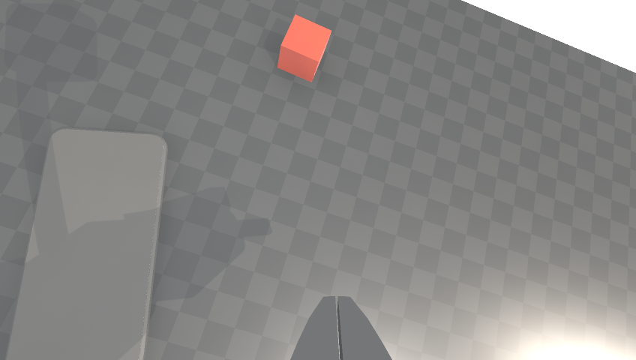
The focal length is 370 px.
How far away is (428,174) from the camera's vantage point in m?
0.297

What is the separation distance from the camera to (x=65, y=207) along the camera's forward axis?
0.232m

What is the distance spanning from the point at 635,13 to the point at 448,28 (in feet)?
5.965

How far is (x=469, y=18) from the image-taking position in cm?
34.7

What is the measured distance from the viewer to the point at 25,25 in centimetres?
26.4

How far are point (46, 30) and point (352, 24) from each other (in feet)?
0.767

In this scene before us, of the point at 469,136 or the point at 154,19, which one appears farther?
the point at 469,136

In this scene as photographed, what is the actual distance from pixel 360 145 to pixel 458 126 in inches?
3.60

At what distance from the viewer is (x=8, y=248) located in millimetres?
227

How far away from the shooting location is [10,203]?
23.4cm

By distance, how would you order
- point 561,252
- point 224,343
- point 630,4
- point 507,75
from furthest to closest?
1. point 630,4
2. point 507,75
3. point 561,252
4. point 224,343

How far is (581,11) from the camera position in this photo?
4.916ft

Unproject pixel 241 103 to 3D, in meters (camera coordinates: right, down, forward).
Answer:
(-0.058, -0.058, 0.281)

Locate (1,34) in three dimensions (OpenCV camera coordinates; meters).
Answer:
(-0.223, -0.102, 0.259)

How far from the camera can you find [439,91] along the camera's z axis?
320 mm

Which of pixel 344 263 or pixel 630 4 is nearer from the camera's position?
pixel 344 263

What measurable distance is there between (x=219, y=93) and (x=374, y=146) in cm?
12.7
